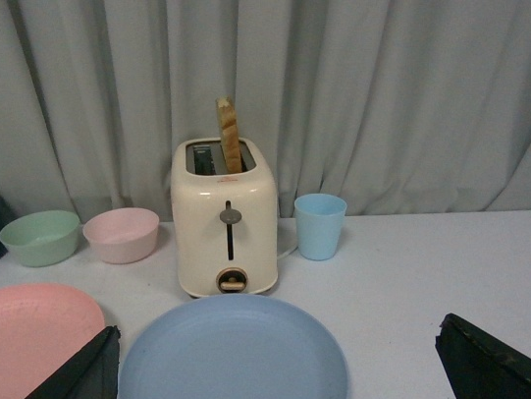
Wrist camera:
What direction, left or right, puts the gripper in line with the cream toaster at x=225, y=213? Looks like left.
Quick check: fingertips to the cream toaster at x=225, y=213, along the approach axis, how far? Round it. 31 centimeters forward.
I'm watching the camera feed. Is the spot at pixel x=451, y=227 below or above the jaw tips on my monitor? In the picture, the spot at pixel x=451, y=227 is above the jaw tips.
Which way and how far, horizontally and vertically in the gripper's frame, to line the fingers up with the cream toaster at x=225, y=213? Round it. Move 2 centimeters left and 12 centimeters down.
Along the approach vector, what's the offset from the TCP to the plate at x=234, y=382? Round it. Estimated 20 centimeters.
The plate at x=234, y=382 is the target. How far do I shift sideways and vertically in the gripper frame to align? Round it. You'd move 1 centimeter left and 26 centimeters down.
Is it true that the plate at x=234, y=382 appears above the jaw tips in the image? No.
